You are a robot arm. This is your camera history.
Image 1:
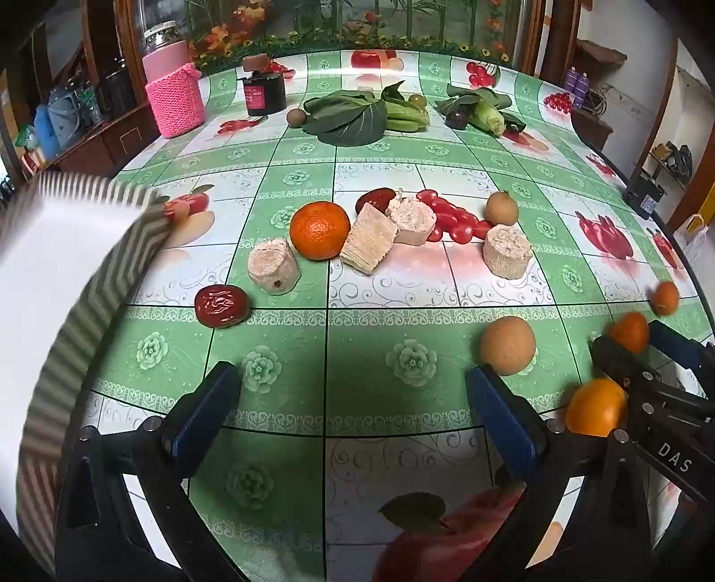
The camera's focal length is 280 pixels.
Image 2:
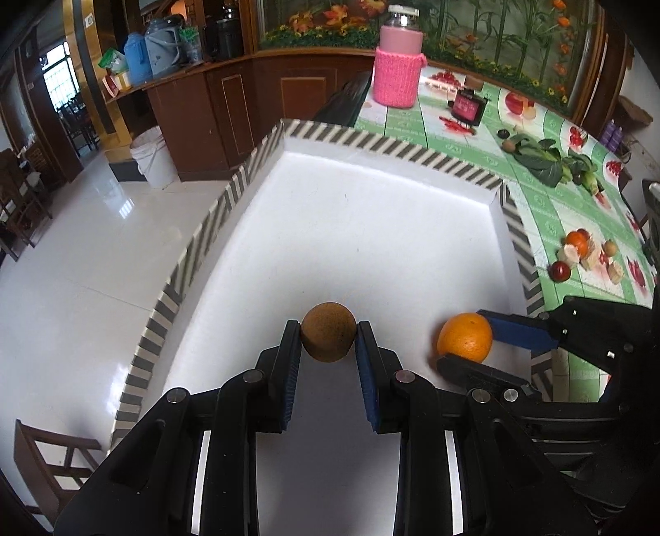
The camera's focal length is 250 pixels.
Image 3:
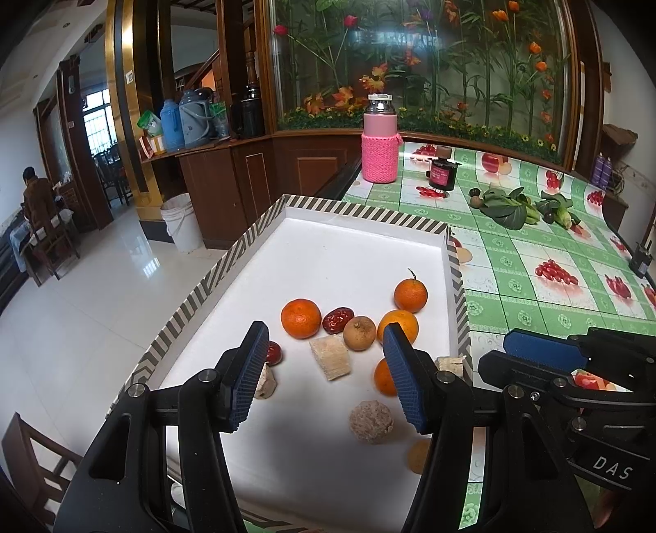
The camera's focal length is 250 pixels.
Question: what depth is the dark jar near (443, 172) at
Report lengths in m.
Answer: 0.45 meters

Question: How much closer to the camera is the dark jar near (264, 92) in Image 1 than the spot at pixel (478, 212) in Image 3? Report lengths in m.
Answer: 0.12 meters

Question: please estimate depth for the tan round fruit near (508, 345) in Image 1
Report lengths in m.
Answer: 0.10 meters

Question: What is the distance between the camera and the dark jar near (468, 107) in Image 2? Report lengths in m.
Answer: 0.32 meters

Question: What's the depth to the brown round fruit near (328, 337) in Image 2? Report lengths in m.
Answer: 0.11 meters

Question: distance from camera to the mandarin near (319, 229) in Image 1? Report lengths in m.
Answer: 0.13 meters

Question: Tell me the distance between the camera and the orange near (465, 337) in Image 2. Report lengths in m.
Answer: 0.12 meters

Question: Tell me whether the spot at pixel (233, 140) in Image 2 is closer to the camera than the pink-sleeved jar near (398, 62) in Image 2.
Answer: nope

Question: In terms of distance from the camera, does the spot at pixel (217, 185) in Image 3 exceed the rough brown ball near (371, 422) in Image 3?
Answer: yep

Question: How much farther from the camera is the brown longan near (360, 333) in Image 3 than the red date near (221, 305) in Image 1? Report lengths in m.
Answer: 0.07 meters

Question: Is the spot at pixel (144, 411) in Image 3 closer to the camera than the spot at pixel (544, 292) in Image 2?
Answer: yep

